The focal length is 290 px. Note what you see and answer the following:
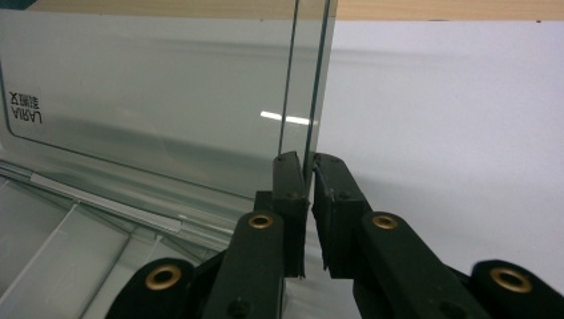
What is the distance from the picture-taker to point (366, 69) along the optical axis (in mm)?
199

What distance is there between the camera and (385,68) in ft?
0.64

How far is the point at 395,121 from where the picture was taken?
17.1 centimetres

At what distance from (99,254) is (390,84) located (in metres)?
0.19

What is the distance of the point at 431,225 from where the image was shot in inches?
5.37

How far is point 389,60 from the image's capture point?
20.0 centimetres

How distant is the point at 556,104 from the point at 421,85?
7.0cm

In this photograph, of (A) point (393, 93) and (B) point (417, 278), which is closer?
(B) point (417, 278)

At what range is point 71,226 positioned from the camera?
126 millimetres

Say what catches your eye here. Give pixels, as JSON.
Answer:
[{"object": "lid", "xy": [152, 100]}]

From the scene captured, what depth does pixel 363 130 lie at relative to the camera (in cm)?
17.2

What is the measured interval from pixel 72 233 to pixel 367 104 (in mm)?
172

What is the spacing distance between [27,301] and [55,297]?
0.01 m

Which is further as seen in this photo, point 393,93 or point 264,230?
point 393,93

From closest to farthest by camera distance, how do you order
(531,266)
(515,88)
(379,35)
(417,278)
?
1. (417,278)
2. (531,266)
3. (515,88)
4. (379,35)

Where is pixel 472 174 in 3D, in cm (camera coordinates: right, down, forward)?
(9.8, 0.8, 14.6)

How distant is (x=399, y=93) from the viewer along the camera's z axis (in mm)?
182

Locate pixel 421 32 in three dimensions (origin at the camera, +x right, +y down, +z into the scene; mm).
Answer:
(102, -93, 208)
